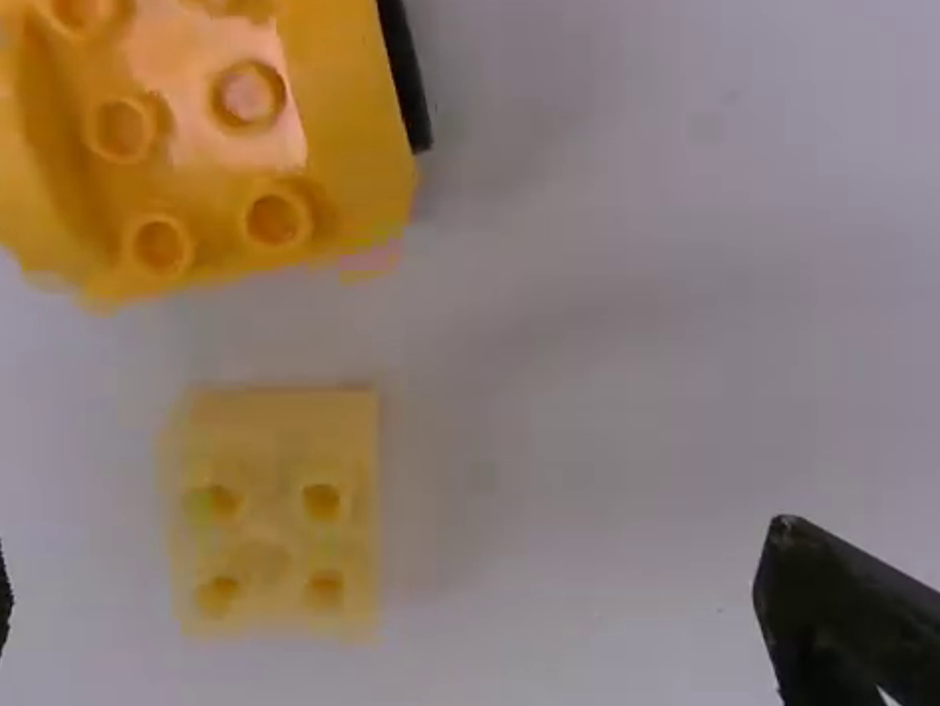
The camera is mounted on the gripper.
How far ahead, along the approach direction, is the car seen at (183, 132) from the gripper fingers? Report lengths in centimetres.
2.8
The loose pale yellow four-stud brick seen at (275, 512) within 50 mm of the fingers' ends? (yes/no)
yes
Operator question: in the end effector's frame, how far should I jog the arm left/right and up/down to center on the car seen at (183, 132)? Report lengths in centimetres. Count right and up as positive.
(-2.5, 4.6)
